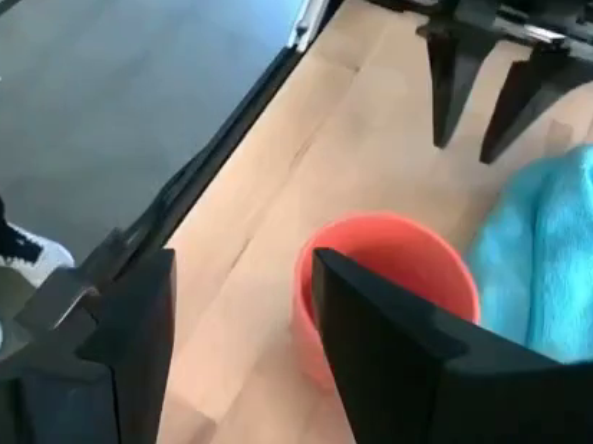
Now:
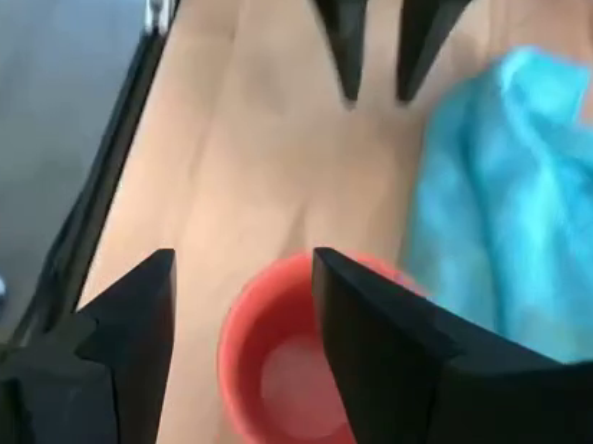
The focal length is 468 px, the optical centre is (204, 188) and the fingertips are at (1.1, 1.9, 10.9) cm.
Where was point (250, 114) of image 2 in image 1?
[352, 135]
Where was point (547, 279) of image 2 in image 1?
[580, 328]
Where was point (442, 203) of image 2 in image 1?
[501, 245]
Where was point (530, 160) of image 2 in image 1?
out of view
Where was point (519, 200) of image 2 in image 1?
[572, 258]
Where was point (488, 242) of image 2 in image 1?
[533, 283]
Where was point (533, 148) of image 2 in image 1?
out of view
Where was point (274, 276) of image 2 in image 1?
[358, 227]
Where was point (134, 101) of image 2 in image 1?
[260, 99]
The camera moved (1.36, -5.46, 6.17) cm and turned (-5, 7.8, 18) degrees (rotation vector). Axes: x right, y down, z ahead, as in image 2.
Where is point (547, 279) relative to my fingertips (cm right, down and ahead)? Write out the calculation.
In image 1: (580, 328)
Lens distortion: small
Corrected for the turn = (580, 328) rotated by (5, -7.8, -18) degrees = (498, 174)
Disparity in y = 174 - 279 = -105 px
Pixels from centre = 174 - 188 = -14 px
Depth = (focal length * move down - pixels from centre * move ahead) / disparity = (468 * (-5.46) - (-14) * 6.17) / (-105) = (-2555.28 - (-86.38)) / (-105) = -2468.9 / (-105) = 23.5 cm
Right of the camera ~ 17.5 cm
Down from the camera ~ 4.6 cm
From the fingertips = (right, down, depth) - fingertips = (17.5, 4.6, 23.5) - (1.1, 1.9, 10.9) = (16.4, 2.7, 12.6) cm
If I closed now, would that point be between the fingertips? no
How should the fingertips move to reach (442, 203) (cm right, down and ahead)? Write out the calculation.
In image 1: (501, 245)
Lens distortion: small
Corrected for the turn = (501, 245) rotated by (5, -7.8, -18) degrees = (416, 124)
Disparity in y = 124 - 203 = -79 px
Pixels from centre = 124 - 188 = -64 px
Depth = (focal length * move down - pixels from centre * move ahead) / disparity = (468 * (-5.46) - (-64) * 6.17) / (-79) = (-2555.28 - (-394.88)) / (-79) = -2160.4 / (-79) = 27.3 cm
Right of the camera = (x - centre x) * depth / focal length = (442 - 204) * 27.3 / 468 = 13.9 cm
Down from the camera = (y - centre y) * depth / focal length = (203 - 188) * 27.3 / 468 = 0.9 cm
From the fingertips = (right, down, depth) - fingertips = (13.9, 0.9, 27.3) - (1.1, 1.9, 10.9) = (12.8, -1.0, 16.4) cm
If I closed now, would that point be between the fingertips? no
